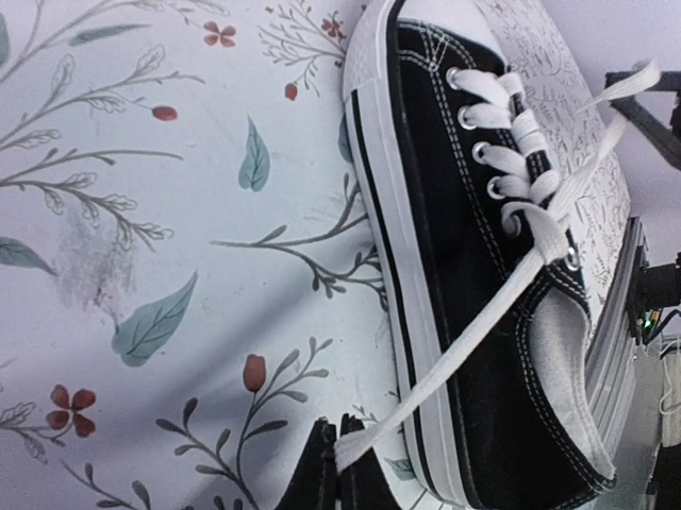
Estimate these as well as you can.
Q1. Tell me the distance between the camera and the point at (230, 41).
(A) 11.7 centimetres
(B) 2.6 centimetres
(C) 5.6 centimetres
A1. A

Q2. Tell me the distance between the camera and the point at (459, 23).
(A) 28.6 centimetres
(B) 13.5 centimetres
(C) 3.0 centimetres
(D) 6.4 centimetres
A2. B

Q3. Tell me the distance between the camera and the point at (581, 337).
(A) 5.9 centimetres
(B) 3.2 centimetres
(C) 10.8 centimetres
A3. C

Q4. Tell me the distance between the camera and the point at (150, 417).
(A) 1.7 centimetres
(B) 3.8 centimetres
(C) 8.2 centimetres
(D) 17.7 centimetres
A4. C

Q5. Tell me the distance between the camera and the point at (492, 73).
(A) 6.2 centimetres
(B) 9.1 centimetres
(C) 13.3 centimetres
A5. C

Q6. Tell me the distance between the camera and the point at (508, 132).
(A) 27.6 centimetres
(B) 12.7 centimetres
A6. B

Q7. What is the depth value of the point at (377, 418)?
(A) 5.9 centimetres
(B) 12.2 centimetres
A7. B

